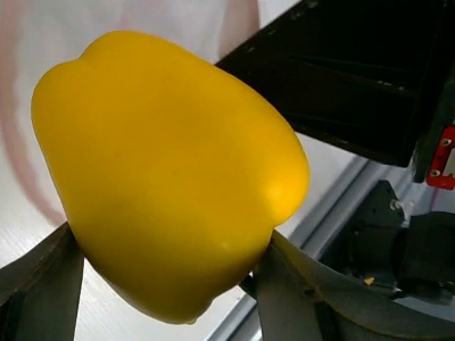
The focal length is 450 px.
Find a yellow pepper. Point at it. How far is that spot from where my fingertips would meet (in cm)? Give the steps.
Where the fingertips would meet: at (171, 232), depth ≈ 14.9 cm
Yellow pepper: at (168, 171), depth ≈ 11.4 cm
Ahead = object depth - fingertip depth = 11.4 - 14.9 = -3.5 cm
Right of the fingertips ≈ 0.0 cm
Down from the fingertips ≈ -2.0 cm
Total distance = sqrt(ahead^2 + right^2 + down^2) = sqrt((-3.5)^2 + 0.0^2 + (-2.0)^2) = 4.0 cm
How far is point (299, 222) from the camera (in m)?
0.508
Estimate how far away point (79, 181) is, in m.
0.120
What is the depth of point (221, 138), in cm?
11.9
